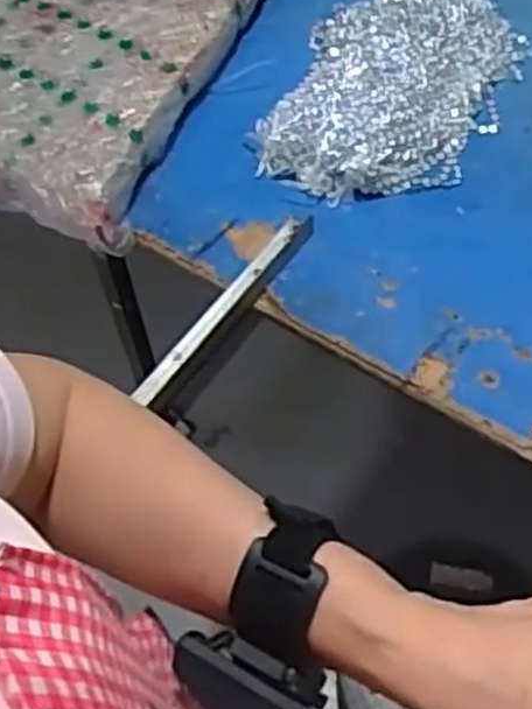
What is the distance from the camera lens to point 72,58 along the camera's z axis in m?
0.95

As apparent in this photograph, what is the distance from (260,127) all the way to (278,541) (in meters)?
0.60

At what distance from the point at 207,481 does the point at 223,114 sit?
0.65 meters

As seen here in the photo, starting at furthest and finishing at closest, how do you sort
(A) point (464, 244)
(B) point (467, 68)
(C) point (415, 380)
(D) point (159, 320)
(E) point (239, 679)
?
1. (D) point (159, 320)
2. (B) point (467, 68)
3. (A) point (464, 244)
4. (C) point (415, 380)
5. (E) point (239, 679)

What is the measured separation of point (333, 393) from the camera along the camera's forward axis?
4.918ft

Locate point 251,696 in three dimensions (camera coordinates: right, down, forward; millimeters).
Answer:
(-6, 135, 382)

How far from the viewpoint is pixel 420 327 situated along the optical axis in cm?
78.6

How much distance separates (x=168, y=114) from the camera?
917mm

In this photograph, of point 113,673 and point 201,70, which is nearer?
point 113,673

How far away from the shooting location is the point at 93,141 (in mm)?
873

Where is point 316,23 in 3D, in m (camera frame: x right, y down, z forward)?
(0.061, -0.394, 1.023)

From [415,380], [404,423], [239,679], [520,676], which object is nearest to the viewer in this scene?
[520,676]

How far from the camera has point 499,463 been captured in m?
1.37

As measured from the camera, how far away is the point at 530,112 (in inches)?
36.86

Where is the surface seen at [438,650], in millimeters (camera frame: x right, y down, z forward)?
(63, 107, 347)

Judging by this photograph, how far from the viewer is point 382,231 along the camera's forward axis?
0.85 m

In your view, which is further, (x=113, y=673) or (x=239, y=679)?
(x=239, y=679)

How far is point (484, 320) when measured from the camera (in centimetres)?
78.6

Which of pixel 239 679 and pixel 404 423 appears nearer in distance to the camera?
pixel 239 679

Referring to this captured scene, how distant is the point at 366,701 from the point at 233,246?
638 mm

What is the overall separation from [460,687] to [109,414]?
188 mm

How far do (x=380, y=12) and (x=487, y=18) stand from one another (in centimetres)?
12.3

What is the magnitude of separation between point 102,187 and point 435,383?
0.36 m
